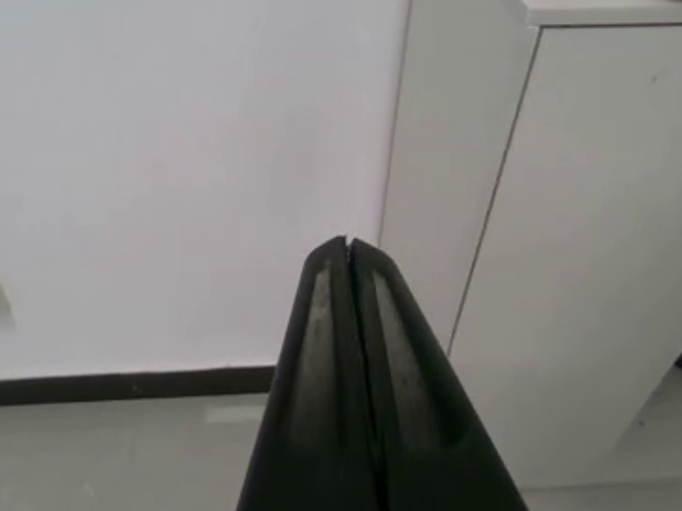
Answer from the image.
> Could you work out the distance between the white cabinet @ 602,222 and the spot at pixel 530,354? In centimeters, please.
15.3
> Could you work out the distance between the spot at pixel 677,265 and the spot at pixel 228,399? In centimeters, please.
67.9
> Could you work out the distance between the spot at pixel 170,183 and the spot at pixel 538,92? In centimeters, please.
45.6
> Could you work out the distance between the spot at pixel 419,230 and the spot at pixel 235,34? In centimeters, please.
25.9
